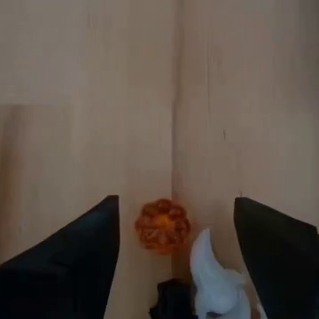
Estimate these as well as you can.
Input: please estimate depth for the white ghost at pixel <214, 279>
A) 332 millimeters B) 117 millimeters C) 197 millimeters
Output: B
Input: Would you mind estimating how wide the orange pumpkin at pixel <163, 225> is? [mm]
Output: 23 millimeters
